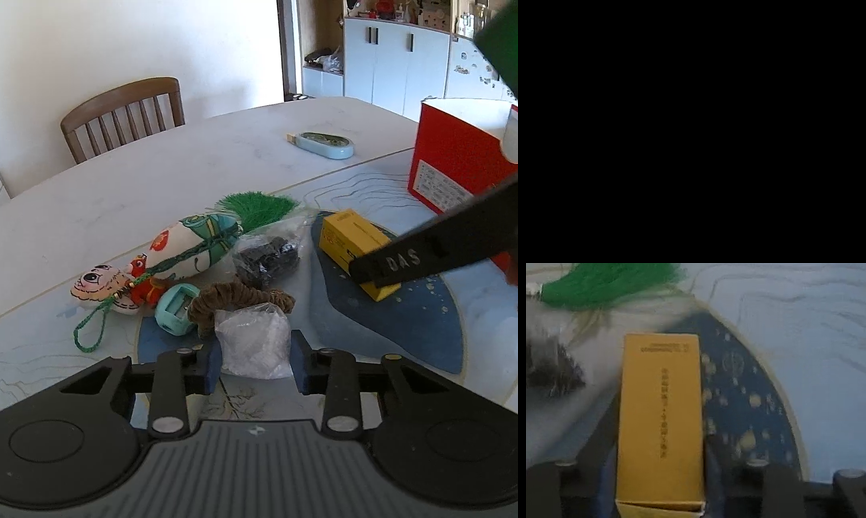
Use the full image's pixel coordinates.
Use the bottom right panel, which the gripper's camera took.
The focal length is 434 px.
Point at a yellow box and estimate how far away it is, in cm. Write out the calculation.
Location: (661, 418)
Endpoints: (618, 428), (703, 428)
Size in the image = 703 - 618 = 85 px
True size ≈ 2.7 cm
Depth = focal length · true size / size in the image = 434 · 2.7 / 85 = 13.8 cm
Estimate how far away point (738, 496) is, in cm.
9.5
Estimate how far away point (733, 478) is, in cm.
10.1
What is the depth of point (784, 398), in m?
0.194
